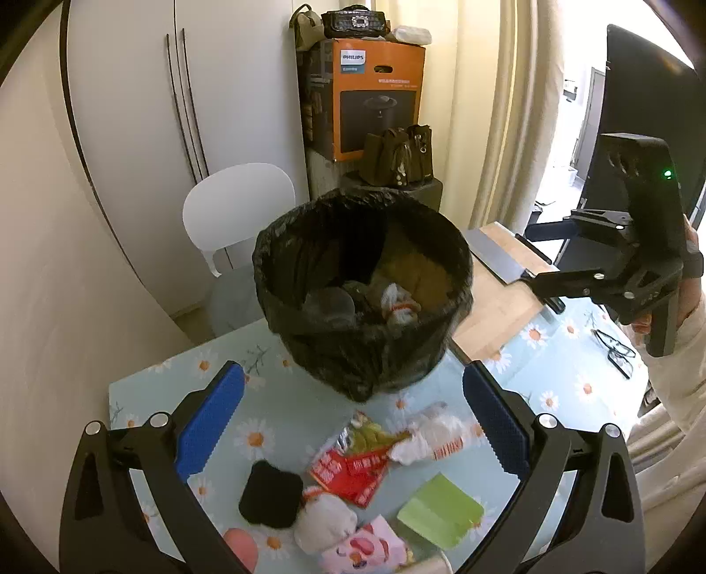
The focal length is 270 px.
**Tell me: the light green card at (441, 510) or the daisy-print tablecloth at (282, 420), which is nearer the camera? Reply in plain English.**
Closer: the light green card

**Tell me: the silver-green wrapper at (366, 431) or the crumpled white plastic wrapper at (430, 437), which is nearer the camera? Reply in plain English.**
Closer: the crumpled white plastic wrapper

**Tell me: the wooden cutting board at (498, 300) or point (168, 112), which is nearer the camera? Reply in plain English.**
Closer: the wooden cutting board at (498, 300)

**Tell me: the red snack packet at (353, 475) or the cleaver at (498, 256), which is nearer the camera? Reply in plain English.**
Closer: the red snack packet

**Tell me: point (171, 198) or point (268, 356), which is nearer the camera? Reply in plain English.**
Closer: point (268, 356)

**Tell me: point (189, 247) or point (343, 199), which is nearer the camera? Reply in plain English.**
Closer: point (343, 199)

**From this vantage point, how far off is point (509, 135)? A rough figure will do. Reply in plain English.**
It's 70 cm away.

